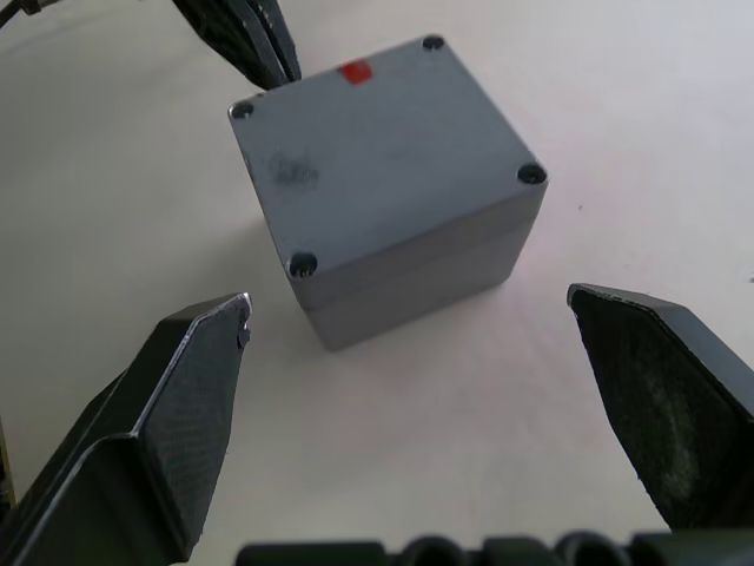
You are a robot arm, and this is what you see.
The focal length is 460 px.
Could you tell me the width of the flat grey lid in metres? No need to be exact.
roughly 0.07 m
